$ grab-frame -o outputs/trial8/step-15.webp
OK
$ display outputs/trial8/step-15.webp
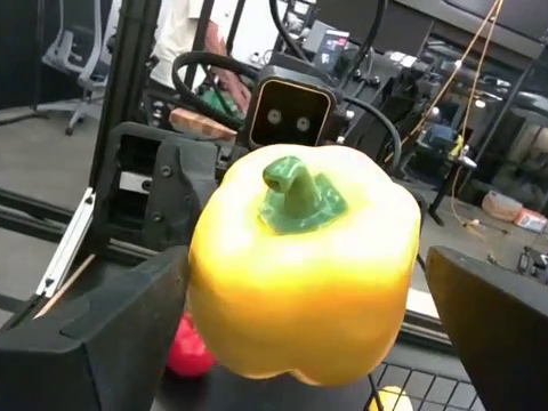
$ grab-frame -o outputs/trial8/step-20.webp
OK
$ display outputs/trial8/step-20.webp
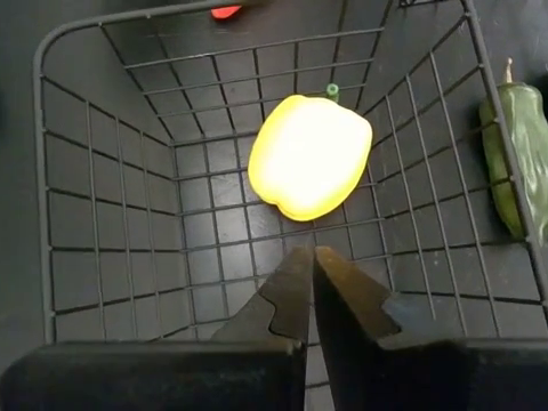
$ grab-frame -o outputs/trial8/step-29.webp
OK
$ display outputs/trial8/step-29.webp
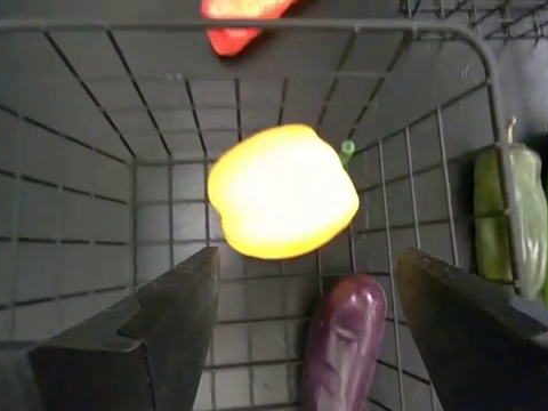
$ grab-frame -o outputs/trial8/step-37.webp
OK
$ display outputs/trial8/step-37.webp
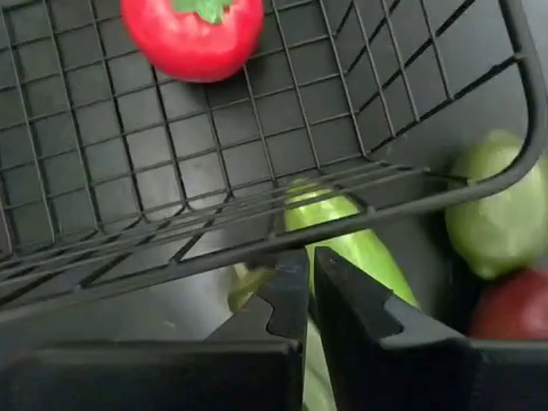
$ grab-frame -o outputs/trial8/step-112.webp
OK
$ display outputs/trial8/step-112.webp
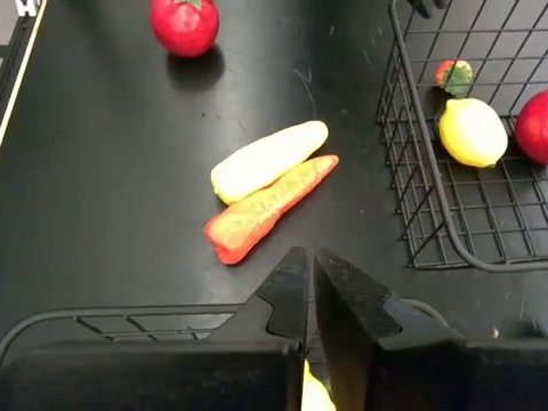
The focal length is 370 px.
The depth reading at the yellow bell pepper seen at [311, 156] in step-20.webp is twenty-two centimetres.
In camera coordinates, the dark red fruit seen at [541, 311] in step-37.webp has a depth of seventeen centimetres.
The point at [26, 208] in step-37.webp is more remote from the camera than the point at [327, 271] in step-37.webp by fifteen centimetres.
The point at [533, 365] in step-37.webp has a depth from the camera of three centimetres.
